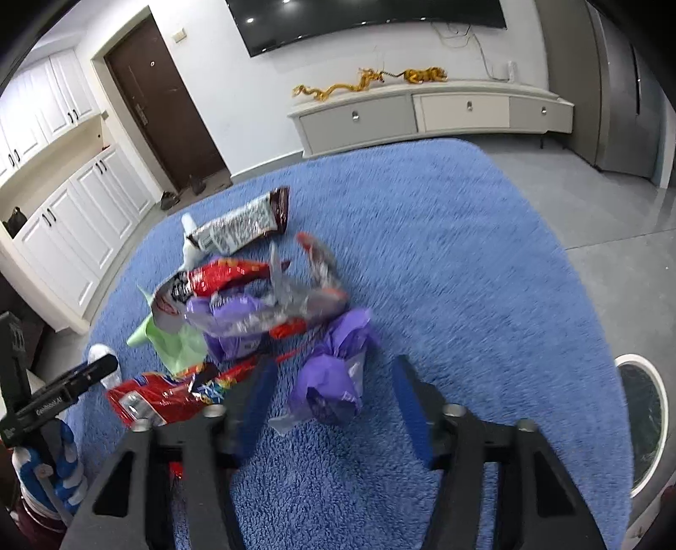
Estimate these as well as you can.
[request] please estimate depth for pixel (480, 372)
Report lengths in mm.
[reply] 117 millimetres.
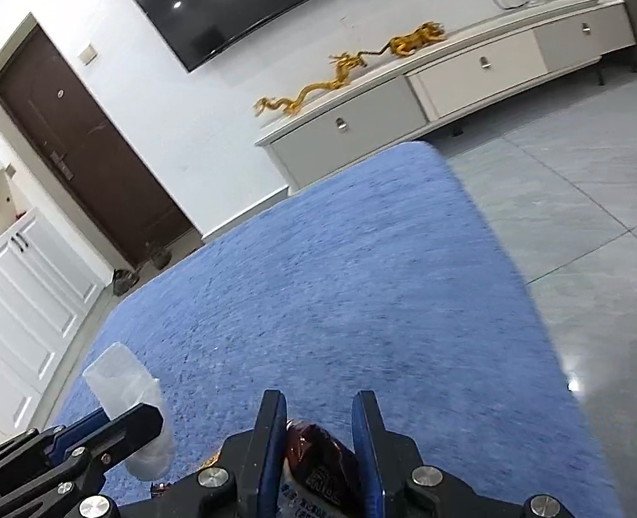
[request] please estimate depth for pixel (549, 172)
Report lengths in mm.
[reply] 1062 millimetres.
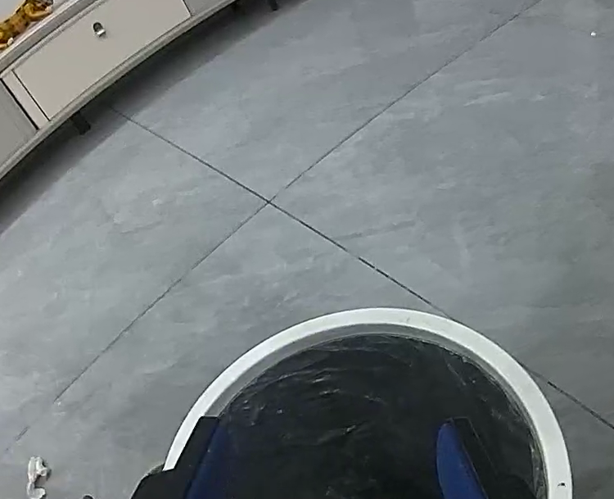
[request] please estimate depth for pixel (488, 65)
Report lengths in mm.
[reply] 975 millimetres.
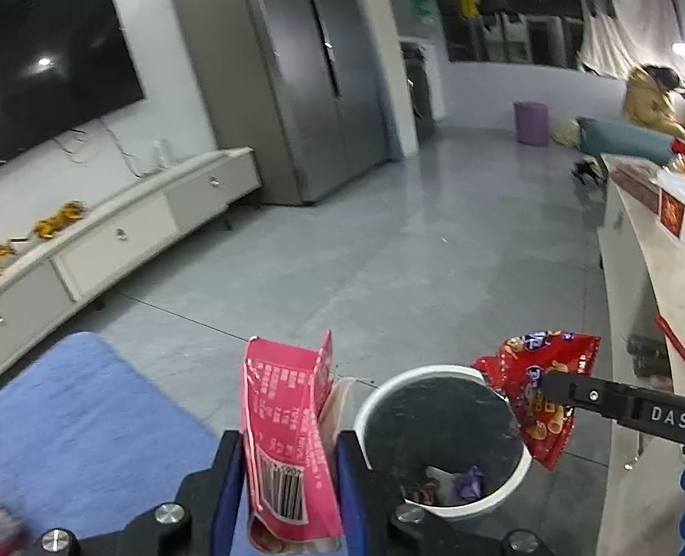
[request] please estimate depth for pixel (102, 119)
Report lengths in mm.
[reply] 1494 millimetres.
